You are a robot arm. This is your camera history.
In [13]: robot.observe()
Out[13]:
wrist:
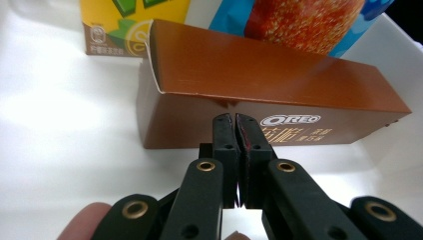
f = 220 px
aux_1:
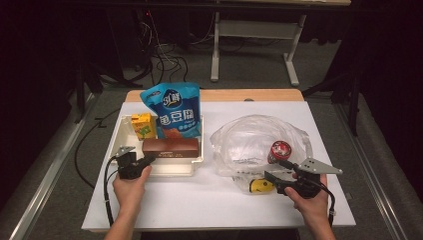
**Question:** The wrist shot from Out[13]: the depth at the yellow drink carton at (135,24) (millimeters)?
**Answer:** 139

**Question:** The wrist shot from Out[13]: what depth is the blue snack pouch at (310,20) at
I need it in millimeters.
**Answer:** 128

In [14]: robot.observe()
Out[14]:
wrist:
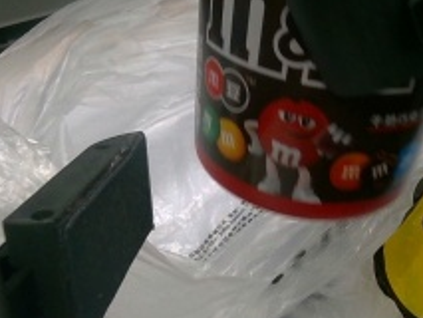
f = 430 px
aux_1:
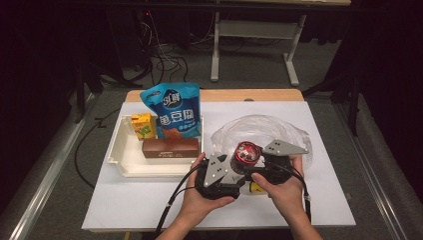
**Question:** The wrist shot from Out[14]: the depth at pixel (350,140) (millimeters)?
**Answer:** 75

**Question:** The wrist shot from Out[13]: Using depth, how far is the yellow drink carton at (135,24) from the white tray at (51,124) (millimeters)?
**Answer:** 77

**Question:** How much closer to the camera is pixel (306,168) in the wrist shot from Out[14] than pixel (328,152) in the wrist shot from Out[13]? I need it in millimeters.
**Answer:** 103

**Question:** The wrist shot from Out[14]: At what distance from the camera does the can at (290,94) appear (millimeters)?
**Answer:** 73

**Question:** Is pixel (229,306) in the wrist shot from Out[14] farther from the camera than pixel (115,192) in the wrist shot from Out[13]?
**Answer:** Yes.

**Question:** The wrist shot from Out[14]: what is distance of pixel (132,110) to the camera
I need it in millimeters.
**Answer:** 331

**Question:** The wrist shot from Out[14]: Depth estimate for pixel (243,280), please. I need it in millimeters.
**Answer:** 183

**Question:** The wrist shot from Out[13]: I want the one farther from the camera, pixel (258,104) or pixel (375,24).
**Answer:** pixel (375,24)

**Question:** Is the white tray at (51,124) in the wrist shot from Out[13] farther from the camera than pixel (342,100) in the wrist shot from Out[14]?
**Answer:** Yes.

